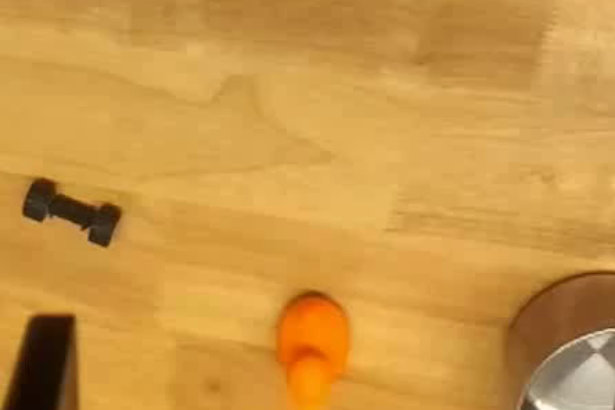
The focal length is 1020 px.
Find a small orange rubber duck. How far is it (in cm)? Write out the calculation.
Location: (310, 327)
Edge pixels: (277, 354), (346, 354)
Size in the image = 346 - 277 = 69 px
Physical size ~ 3.5 cm
Distance from the camera = focal length * physical size / size in the image = 1020 * 3.5 / 69 = 51.7 cm
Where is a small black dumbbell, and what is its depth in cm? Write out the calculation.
Location: (46, 202)
Edge pixels: (26, 194), (114, 228)
Size in the image = sqrt((114 - 26)**2 + (228 - 194)**2) = 94 px
Physical size ~ 5.0 cm
Distance from the camera = focal length * physical size / size in the image = 1020 * 5.0 / 94 = 54.3 cm
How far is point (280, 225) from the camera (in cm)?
52.7
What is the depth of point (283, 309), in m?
0.545
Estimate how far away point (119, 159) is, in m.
0.530
